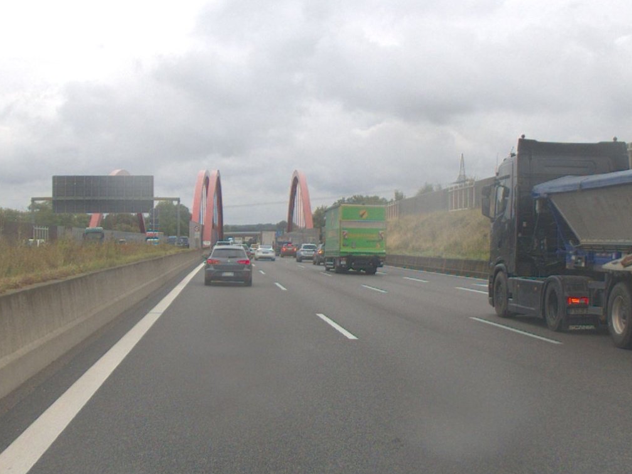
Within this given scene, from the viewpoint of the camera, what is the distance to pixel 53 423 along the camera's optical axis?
8413mm

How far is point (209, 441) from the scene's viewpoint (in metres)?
7.87

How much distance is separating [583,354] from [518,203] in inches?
328

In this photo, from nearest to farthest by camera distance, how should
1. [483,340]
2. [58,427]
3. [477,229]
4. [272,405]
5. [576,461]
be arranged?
[576,461], [58,427], [272,405], [483,340], [477,229]

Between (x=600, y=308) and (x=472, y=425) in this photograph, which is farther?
(x=600, y=308)

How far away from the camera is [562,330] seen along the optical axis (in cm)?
2031

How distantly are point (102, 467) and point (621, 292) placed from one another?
44.3 feet

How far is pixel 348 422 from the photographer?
29.1 feet

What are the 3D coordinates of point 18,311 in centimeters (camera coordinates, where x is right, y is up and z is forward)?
(-324, -78, 1083)

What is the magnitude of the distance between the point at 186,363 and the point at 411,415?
4254mm

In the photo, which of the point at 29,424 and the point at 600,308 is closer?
the point at 29,424

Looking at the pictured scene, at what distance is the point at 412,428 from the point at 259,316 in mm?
13415

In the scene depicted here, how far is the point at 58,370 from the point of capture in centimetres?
1199

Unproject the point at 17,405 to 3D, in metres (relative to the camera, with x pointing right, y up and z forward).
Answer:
(-2.77, -1.49, 9.25)

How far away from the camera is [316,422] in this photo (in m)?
8.79

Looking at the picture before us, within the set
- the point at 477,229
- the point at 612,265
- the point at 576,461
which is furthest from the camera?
the point at 477,229

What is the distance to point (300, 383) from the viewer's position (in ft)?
37.6

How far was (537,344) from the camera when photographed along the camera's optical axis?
16.9 metres

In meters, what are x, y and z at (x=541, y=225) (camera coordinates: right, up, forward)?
(4.79, 0.24, 22.01)

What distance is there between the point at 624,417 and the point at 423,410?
1833 millimetres

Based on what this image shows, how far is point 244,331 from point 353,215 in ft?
122

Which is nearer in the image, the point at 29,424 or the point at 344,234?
the point at 29,424

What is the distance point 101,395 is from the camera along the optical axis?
32.8 feet
